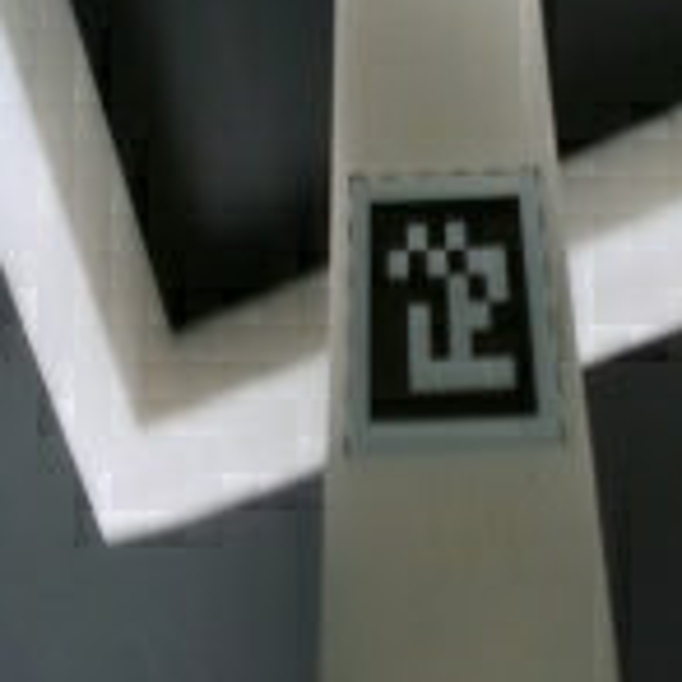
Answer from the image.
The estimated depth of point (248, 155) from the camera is 0.22 metres.
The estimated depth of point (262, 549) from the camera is 0.26 metres.
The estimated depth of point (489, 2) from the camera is 0.10 metres.
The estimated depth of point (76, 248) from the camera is 0.21 metres.
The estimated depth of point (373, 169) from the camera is 0.10 metres.
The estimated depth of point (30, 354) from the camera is 0.24 metres.
